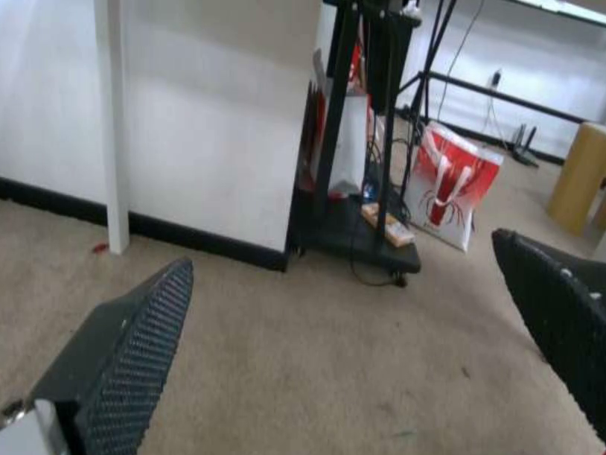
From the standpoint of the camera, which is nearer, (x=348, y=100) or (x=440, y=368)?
(x=440, y=368)

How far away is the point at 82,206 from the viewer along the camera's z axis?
38.10 inches

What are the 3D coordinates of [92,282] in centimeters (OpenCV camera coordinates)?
(-48.1, 9.5, 83.2)

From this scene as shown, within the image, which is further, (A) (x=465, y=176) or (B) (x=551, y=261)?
(A) (x=465, y=176)

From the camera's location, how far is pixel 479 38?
2648 millimetres

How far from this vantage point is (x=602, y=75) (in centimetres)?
270.4

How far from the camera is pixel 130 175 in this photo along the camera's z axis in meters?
0.931

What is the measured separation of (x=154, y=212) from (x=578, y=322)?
3.281 ft

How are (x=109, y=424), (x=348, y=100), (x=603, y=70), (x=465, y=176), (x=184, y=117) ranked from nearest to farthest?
(x=109, y=424) < (x=184, y=117) < (x=348, y=100) < (x=465, y=176) < (x=603, y=70)

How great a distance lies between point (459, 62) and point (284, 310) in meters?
2.467

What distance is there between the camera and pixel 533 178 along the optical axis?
240.9cm

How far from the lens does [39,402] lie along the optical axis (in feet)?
0.215

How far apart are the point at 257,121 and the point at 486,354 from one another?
2.473ft

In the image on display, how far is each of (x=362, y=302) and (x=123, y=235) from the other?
2.101ft

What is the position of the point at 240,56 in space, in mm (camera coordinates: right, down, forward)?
(-141, -290, 816)

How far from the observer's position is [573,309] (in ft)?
0.256

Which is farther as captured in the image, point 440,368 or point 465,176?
point 465,176

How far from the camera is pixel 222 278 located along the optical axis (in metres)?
0.931

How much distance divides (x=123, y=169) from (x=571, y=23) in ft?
10.274

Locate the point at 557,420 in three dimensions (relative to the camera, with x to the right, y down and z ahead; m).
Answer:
(0.598, 0.339, 0.829)

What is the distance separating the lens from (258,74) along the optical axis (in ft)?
2.720

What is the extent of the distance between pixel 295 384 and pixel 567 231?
5.744ft

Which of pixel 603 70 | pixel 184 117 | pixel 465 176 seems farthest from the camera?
pixel 603 70
